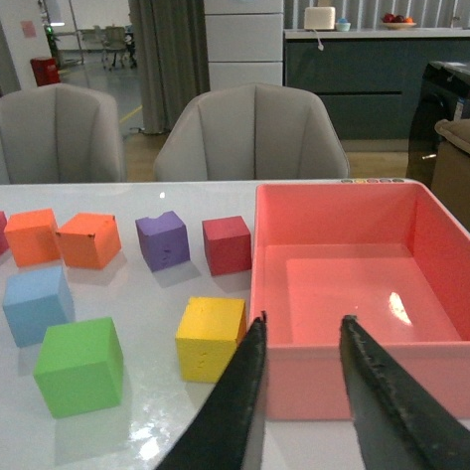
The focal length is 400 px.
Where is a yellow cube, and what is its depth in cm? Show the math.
Position in the image: (211, 331)
Endpoints: (210, 297), (210, 382)
Size in the image = 382 - 297 = 85 px
Actual size ≈ 8.6 cm
Distance from the camera = focal length * actual size / size in the image = 400 * 8.6 / 85 = 40.5 cm
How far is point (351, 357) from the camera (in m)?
0.087
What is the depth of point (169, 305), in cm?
51.8
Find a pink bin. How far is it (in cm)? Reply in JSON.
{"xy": [375, 251], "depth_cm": 60.6}
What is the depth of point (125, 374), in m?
0.421
